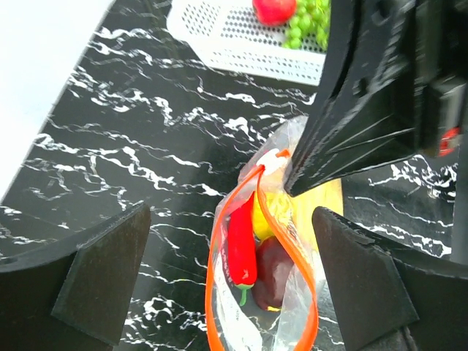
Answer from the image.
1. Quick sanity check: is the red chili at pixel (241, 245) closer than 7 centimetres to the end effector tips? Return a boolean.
false
